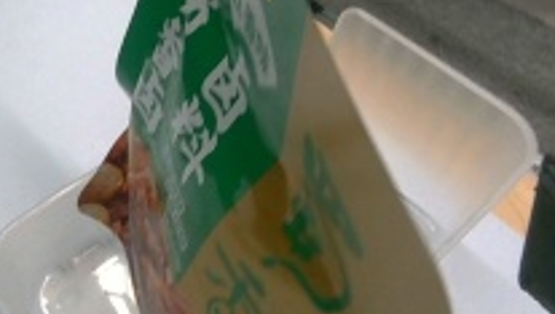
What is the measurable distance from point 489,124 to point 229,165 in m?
0.18

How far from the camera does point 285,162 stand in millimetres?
140

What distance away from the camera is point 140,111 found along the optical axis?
0.23 m

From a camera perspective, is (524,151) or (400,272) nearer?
(400,272)

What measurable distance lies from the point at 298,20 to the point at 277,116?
34mm

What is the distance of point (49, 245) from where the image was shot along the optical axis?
28.9 cm

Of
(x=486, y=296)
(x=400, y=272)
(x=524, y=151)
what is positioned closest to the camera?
(x=400, y=272)

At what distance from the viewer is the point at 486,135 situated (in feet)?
1.00

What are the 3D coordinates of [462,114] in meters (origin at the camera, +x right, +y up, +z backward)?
(0.091, 0.022, -0.310)

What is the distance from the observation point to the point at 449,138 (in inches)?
12.75

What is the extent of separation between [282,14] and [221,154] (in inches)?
2.53

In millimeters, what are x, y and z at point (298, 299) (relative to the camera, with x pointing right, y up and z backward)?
(5, -34, -143)

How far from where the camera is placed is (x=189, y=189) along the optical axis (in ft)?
0.61

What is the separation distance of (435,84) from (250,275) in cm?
19.1

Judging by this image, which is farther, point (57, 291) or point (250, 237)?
point (57, 291)

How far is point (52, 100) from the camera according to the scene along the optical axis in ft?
1.22

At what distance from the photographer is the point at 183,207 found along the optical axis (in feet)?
0.63

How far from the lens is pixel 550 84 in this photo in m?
1.40

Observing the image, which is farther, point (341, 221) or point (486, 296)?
point (486, 296)

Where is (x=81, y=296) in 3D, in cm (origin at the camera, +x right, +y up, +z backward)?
(-10.4, -7.4, -29.8)

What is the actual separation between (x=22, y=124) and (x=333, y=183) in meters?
0.30

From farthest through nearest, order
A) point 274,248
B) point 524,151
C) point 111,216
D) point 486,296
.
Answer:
1. point 486,296
2. point 111,216
3. point 524,151
4. point 274,248
